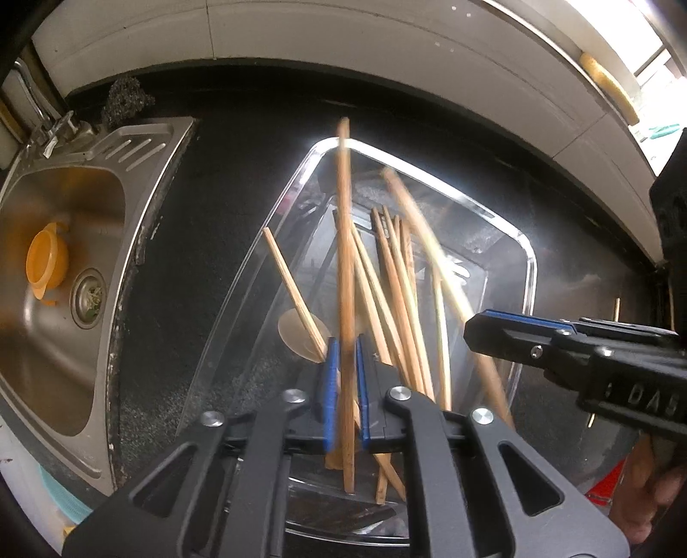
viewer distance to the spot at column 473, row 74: 18 cm.
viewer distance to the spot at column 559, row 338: 7 cm.
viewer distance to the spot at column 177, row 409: 15 cm.
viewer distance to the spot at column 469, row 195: 24 cm.
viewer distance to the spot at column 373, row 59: 19 cm.
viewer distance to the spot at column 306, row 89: 23 cm.
